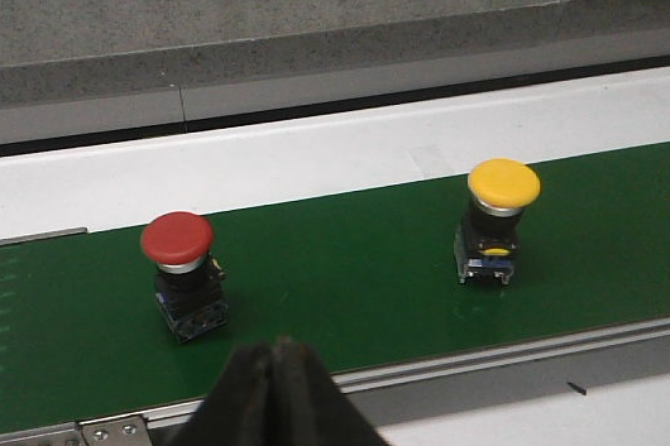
Which direction word would mislead someone about where the red button @ (175, 239) is relative to the yellow button @ (501, 182), left or right? Right
In this photo, which edge of the red button @ (175, 239) faces toward the yellow button @ (501, 182): right or left? Right
